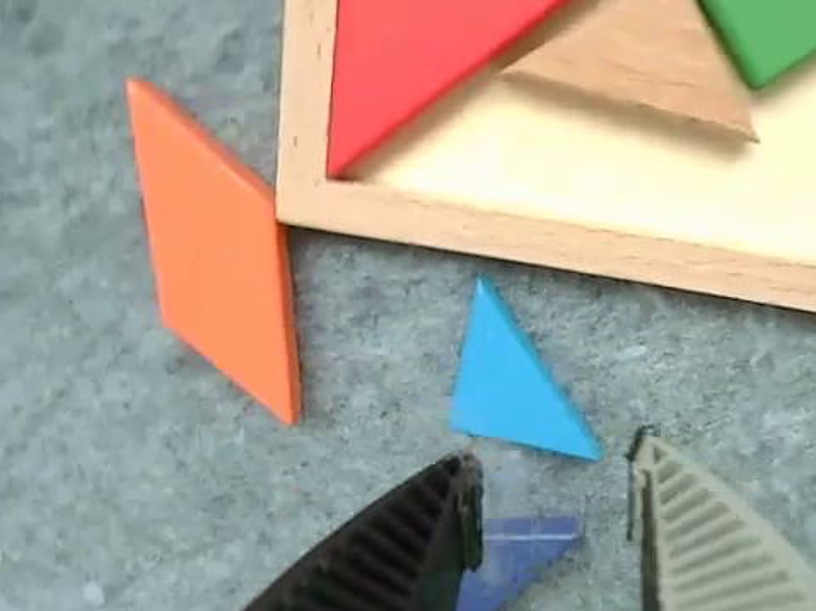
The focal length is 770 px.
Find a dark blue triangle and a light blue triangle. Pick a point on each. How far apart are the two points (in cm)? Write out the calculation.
Dark blue triangle: at (523, 546), depth ≈ 17.5 cm
Light blue triangle: at (507, 398), depth ≈ 16.4 cm
Offset in the image plane ≈ 3.4 cm
Depth offset = 17.5 - 16.4 = 1.1 cm
Straight-line distance = √(offset in the image plane² + depth offset²) = √(3.4² + 1.1²) = 3.6 cm
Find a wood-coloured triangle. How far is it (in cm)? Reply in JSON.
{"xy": [647, 48], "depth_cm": 13.7}
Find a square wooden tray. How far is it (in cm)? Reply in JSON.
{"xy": [799, 219], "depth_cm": 15.4}
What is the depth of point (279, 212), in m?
0.150
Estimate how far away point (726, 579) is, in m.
0.094
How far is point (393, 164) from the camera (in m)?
0.152
